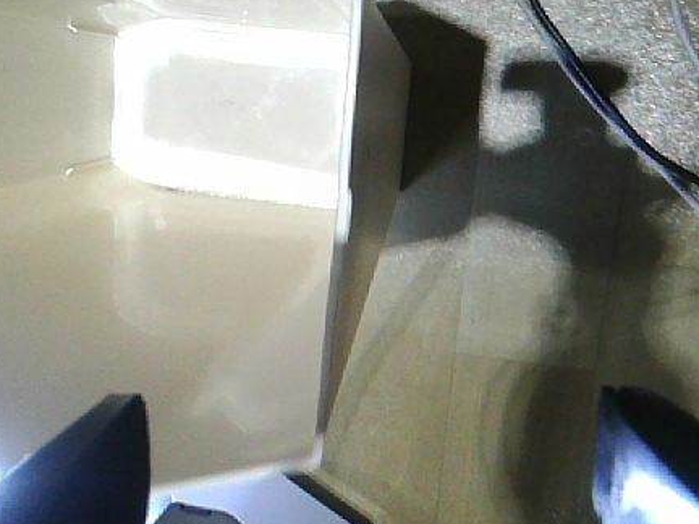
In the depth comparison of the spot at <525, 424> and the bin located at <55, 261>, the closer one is the bin located at <55, 261>.
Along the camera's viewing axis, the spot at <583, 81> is 27 inches out.
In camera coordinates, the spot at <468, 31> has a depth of 27 inches.
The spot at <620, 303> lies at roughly 27 inches from the camera.
